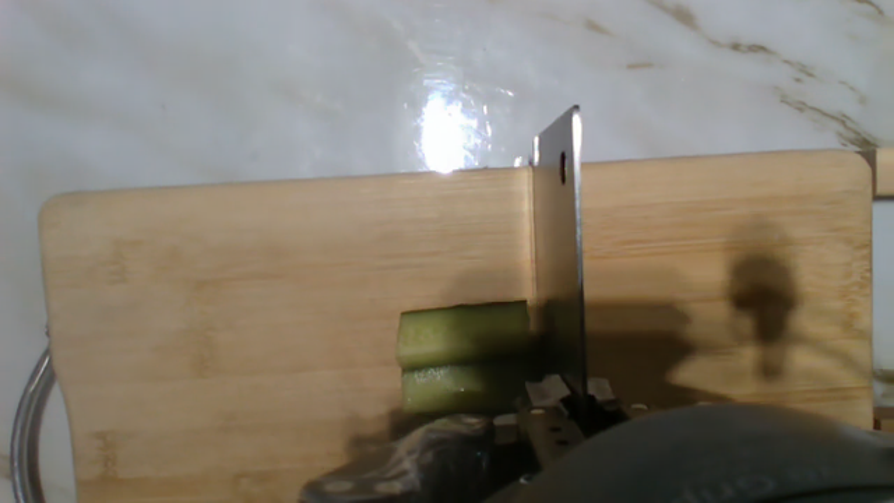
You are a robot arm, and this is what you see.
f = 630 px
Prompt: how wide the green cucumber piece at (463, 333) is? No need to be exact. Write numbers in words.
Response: One inch.

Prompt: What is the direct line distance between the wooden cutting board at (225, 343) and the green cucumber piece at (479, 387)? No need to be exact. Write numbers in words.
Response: Four inches.

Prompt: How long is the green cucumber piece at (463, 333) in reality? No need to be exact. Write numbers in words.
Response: Two inches.

